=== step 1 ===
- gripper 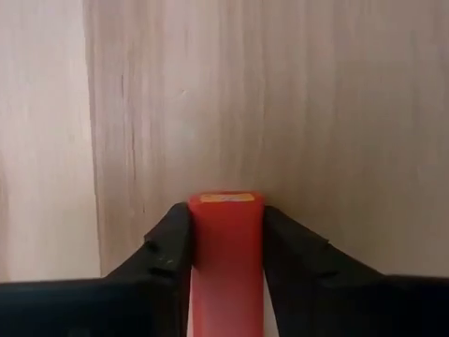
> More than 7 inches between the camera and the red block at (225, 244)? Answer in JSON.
{"value": false}
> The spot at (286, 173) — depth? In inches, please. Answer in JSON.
{"value_in": 4.3}
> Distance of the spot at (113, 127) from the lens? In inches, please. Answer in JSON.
{"value_in": 4.1}
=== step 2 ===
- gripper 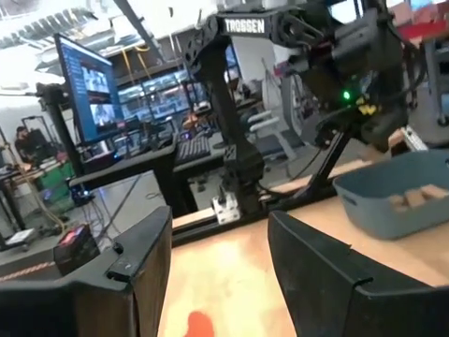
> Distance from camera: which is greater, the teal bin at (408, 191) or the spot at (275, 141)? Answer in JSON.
{"value": "spot at (275, 141)"}
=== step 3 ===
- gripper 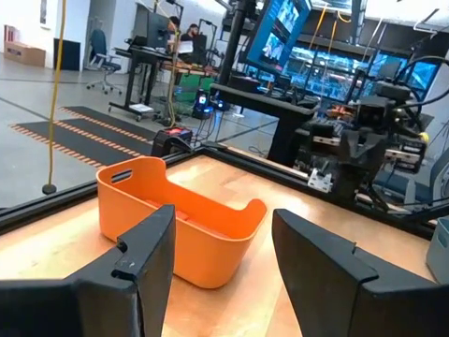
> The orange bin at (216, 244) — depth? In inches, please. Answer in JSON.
{"value_in": 12.1}
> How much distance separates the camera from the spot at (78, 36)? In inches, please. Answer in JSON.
{"value_in": 209.3}
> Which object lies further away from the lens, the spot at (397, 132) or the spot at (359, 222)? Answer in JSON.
{"value": "spot at (359, 222)"}
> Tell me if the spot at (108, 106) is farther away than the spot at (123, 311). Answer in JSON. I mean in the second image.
{"value": true}
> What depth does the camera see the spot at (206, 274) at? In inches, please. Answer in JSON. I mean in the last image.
{"value_in": 12.9}
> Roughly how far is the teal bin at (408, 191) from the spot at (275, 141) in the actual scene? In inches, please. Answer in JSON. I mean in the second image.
{"value_in": 80.6}
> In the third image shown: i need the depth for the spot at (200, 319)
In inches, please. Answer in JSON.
{"value_in": 11.7}
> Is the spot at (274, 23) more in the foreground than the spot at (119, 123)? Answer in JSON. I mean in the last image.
{"value": true}
